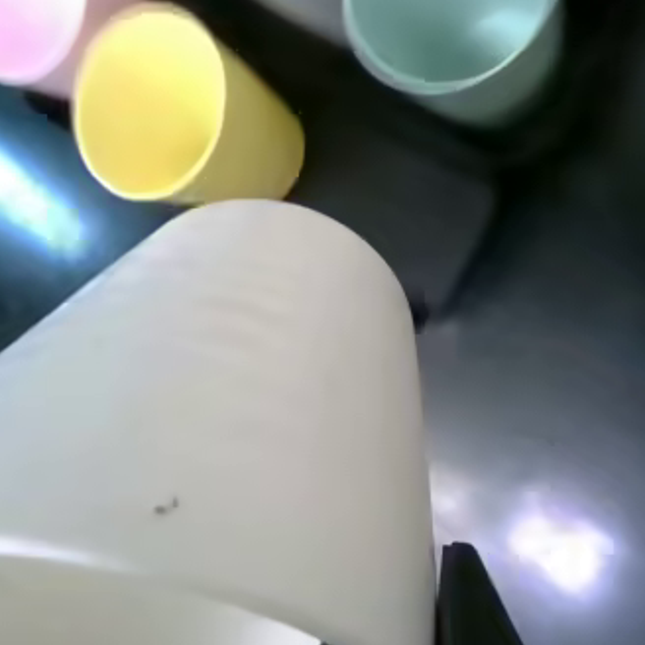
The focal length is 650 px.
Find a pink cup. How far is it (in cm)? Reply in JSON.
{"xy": [24, 28], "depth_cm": 27.9}
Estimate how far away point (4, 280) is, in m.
0.390
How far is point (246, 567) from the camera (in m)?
0.055
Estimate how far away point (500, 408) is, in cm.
30.6
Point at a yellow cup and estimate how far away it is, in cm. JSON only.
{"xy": [185, 128], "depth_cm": 29.0}
